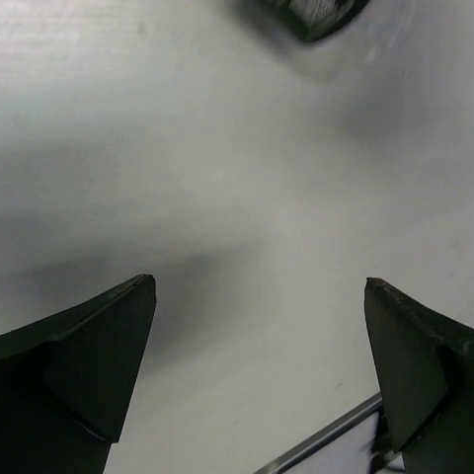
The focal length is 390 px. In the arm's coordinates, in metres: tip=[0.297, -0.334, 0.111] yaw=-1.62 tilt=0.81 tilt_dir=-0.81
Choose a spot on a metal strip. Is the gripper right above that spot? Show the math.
Metal strip: pixel (355, 417)
Spot straight below the gripper: (169, 228)
Offset right in the image ≈ 0.175 m
Offset up in the image ≈ -0.232 m
Image right, in the arm's axes = (cos(yaw), sin(yaw)) = (cos(-1.62), sin(-1.62)) = (-0.049, -0.999)
Image up, in the arm's axes = (-sin(yaw), cos(yaw)) = (0.999, -0.049)
Move = offset right · image right + offset up · image up = 0.175 · (-0.049, -0.999) + (-0.232) · (0.999, -0.049) = (-0.240, -0.163) m
Goal = tip + move = (0.297, -0.334) + (-0.240, -0.163) = (0.057, -0.497) m
Distance to move = √((-0.240)² + (-0.163)²) = 0.290 m
Lined up (within 0.02 m)? 0.290 ≥ 0.02, so no
